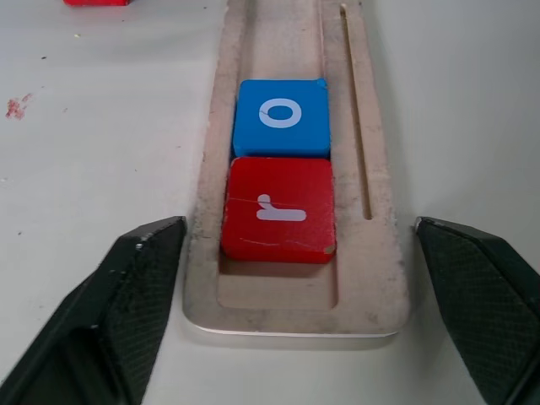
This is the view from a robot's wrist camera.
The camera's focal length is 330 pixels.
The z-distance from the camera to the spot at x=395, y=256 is 9.1 cm.
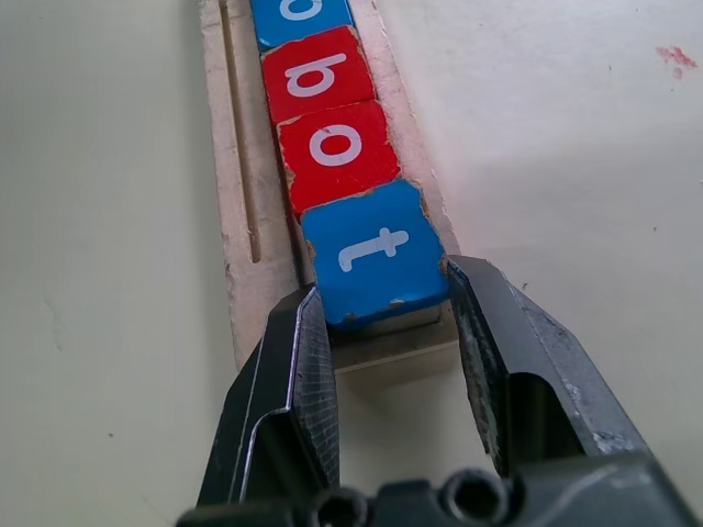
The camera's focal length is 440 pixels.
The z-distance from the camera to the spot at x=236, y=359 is 10.6 cm.
